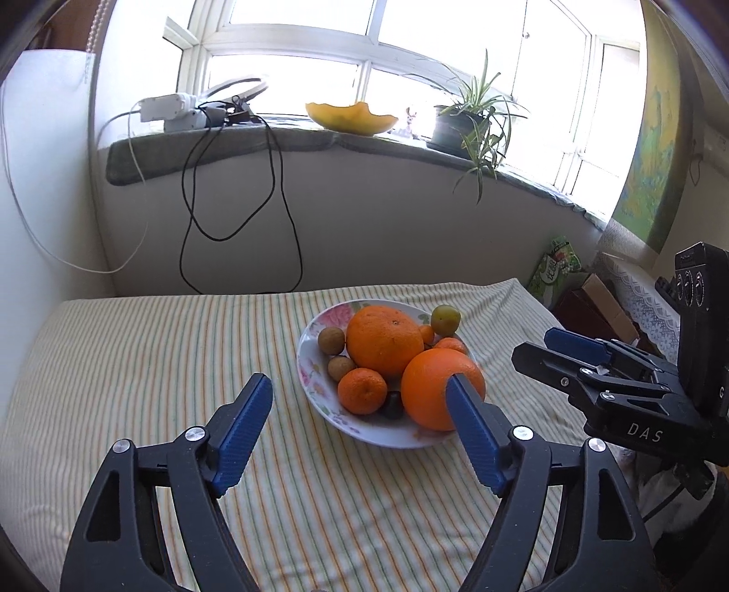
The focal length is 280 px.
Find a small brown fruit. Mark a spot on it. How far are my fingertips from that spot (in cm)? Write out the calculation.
Where the fingertips would meet: pixel (358, 375), depth: about 13.1 cm
Small brown fruit: pixel (330, 340), depth: about 25.2 cm
Forward = object depth - fingertip depth = 25.2 - 13.1 = 12.1 cm
Right of the fingertips: about -2.6 cm
Down from the fingertips: about 0.0 cm
Distance = sqrt(forward^2 + right^2 + down^2) = sqrt(12.1^2 + (-2.6)^2 + 0.0^2) = 12.4 cm
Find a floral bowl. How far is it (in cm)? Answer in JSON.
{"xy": [373, 428], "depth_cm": 20.4}
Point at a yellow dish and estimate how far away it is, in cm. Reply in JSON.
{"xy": [355, 118], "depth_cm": 40.5}
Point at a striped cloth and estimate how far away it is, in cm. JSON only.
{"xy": [327, 510], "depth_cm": 15.9}
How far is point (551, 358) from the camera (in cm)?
12.6
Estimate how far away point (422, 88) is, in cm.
101.3
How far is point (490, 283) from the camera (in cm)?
77.1
